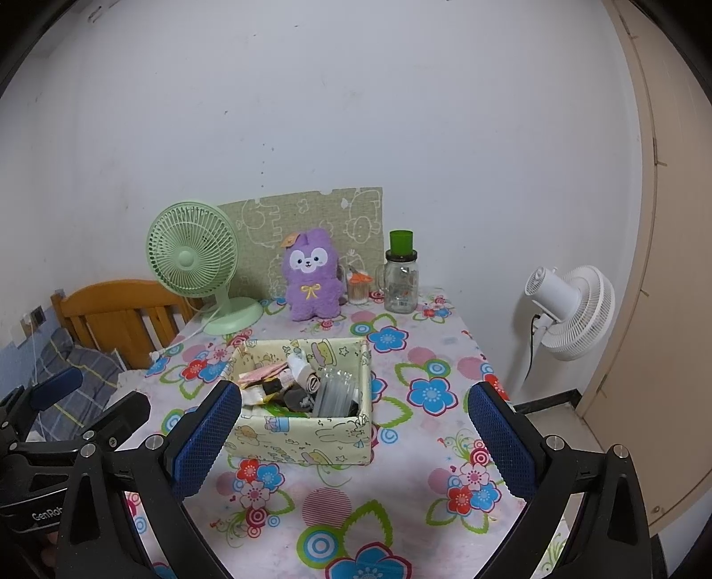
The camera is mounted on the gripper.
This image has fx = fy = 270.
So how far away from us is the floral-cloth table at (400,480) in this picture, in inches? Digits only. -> 11.0
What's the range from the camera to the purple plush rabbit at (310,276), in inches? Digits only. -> 24.4
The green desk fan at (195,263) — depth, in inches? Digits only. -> 18.9
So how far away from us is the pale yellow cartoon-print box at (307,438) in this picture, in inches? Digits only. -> 10.7
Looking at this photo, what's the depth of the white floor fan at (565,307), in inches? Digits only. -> 22.7
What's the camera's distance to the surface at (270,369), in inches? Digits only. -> 13.7
